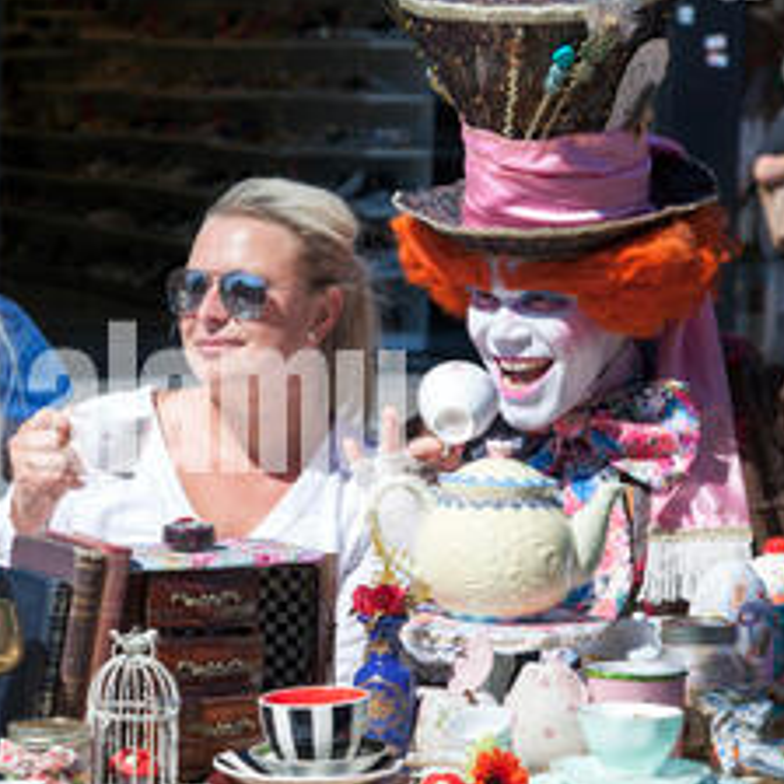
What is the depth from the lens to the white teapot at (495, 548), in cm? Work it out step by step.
Opposite edges: (367, 500), (622, 500)
Actual size across the view ≈ 32.5 cm
Size in pixels = 622 - 367 = 255 px
Focal length ≈ 2460 px
Distance from the camera = focal length × actual size / size in pixels = 2460 × 32.5 / 255 = 313.5 cm
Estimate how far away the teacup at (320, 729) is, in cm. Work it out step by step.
Opposite edges: (260, 717), (367, 717)
Actual size across the view ≈ 12.9 cm
Size in pixels = 367 - 260 = 107 px
Distance from the camera = focal length × actual size / size in pixels = 2460 × 12.9 / 107 = 296.6 cm
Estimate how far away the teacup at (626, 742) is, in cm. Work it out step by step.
Opposite edges: (582, 734), (683, 734)
Actual size across the view ≈ 12.1 cm
Size in pixels = 683 - 582 = 101 px
Distance from the camera = focal length × actual size / size in pixels = 2460 × 12.1 / 101 = 294.7 cm
